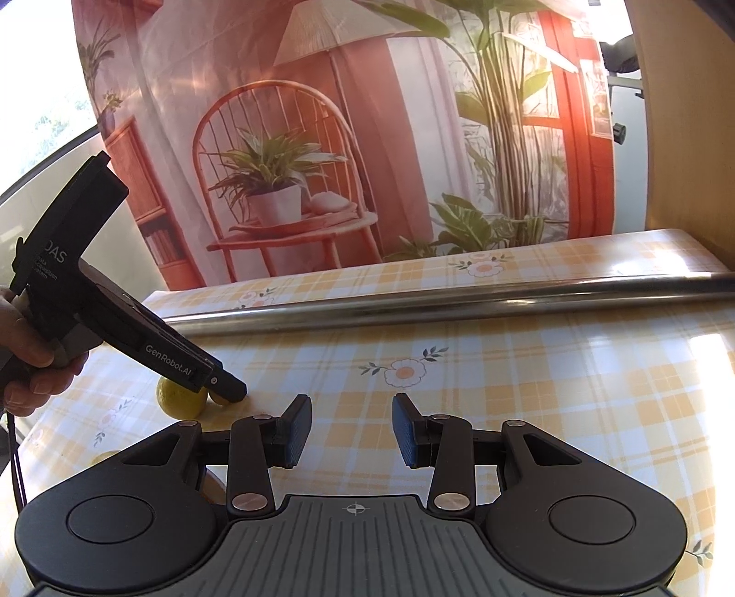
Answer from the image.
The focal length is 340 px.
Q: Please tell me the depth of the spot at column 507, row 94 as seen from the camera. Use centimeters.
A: About 45.3 cm.
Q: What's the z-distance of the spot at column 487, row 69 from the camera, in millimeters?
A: About 437 mm.
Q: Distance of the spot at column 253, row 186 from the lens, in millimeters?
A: About 718 mm.
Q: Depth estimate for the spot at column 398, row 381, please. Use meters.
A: About 0.250 m.
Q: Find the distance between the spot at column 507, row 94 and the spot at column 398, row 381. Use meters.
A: About 0.533 m.
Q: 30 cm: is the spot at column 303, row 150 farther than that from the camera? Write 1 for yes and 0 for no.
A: 1
